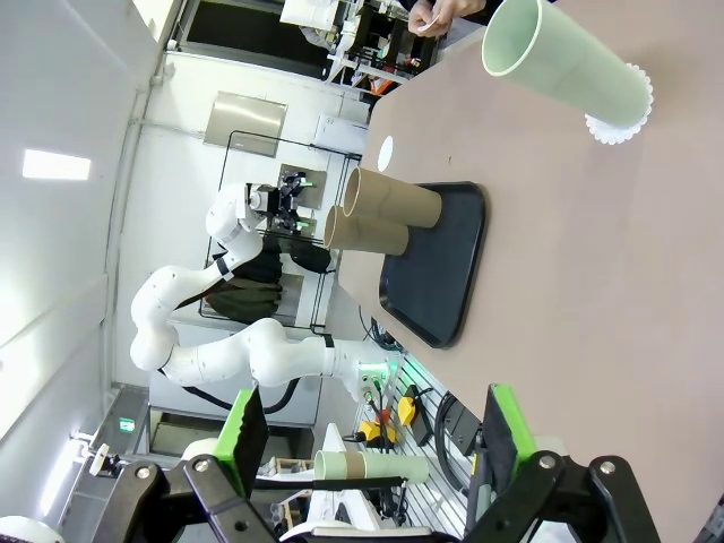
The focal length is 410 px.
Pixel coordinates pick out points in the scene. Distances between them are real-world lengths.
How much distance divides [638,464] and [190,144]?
4.63 meters

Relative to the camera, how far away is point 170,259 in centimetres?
417.7

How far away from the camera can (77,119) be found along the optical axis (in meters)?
2.33

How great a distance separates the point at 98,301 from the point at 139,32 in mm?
2671

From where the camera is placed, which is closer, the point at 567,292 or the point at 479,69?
the point at 567,292

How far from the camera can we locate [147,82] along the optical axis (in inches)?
141.64

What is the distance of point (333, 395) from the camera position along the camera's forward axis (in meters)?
4.08

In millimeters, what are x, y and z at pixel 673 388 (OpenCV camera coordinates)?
(252, 88, 264)

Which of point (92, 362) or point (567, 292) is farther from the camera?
point (92, 362)

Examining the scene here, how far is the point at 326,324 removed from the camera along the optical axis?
4646 millimetres

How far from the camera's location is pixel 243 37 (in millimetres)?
4004

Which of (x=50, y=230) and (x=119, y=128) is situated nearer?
(x=50, y=230)

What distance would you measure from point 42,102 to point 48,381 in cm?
208.9

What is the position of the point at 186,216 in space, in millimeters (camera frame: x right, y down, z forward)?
(-1980, -718, 4143)

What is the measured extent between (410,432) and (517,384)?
1.936ft

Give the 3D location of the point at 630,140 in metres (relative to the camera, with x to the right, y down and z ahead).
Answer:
(0.262, -0.141, 0.334)

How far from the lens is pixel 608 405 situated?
0.33 metres

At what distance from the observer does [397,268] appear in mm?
846

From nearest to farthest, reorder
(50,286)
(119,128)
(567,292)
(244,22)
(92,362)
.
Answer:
1. (567,292)
2. (50,286)
3. (119,128)
4. (92,362)
5. (244,22)

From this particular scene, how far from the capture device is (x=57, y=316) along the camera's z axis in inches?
101.04

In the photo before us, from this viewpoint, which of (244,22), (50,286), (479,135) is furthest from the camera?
(244,22)

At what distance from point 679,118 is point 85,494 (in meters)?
4.35

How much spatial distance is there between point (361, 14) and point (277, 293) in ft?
9.16
